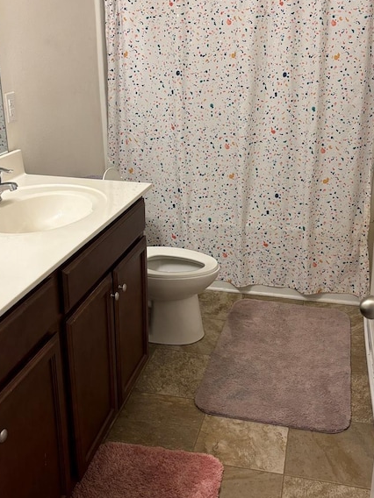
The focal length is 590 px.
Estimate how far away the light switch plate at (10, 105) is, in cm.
225.4
